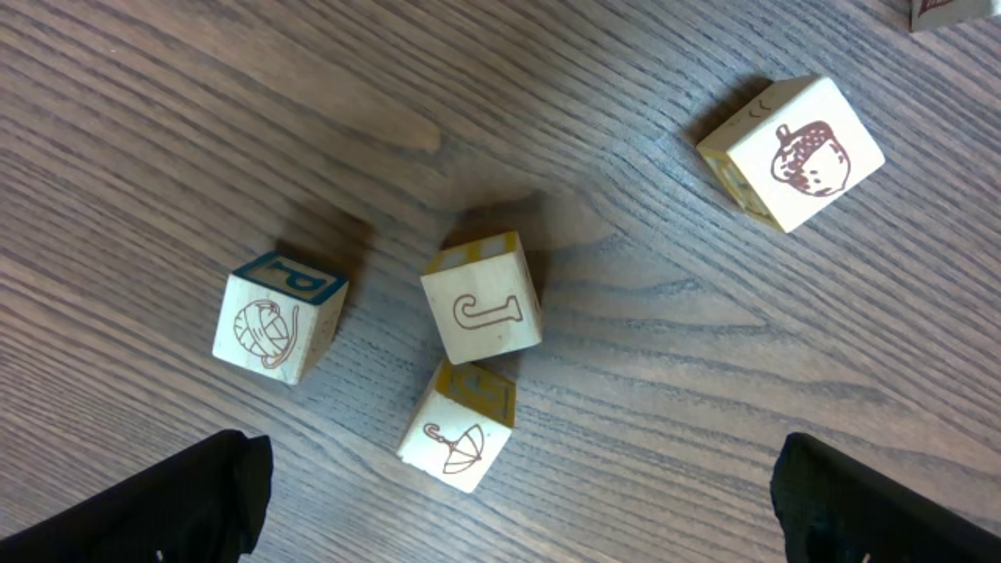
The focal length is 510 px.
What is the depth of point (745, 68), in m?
0.16
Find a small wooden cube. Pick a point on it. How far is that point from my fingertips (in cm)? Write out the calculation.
Where the fingertips would meet: pixel (497, 462), depth ≈ 9.5 cm
Small wooden cube: pixel (283, 299), depth ≈ 15.6 cm
Ahead = object depth - fingertip depth = 15.6 - 9.5 = 6.1 cm
Right of the fingertips ≈ -6.6 cm
Down from the fingertips ≈ -2.9 cm
Distance = √(ahead² + right² + down²) = √(6.1² + (-6.6)² + (-2.9)²) = 9.4 cm
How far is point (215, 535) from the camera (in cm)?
8.3
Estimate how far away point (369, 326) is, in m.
0.19
